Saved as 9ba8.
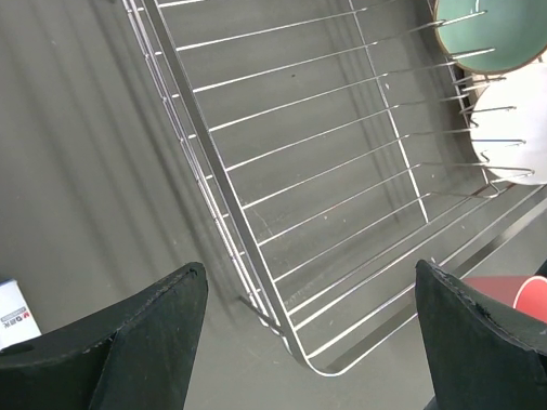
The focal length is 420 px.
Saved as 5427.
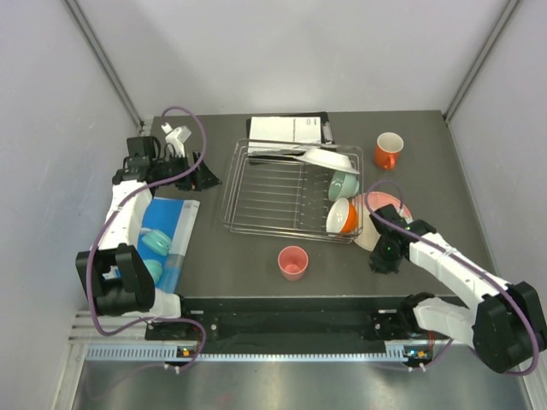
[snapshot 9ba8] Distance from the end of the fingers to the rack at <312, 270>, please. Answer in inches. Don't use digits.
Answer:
Nine inches.
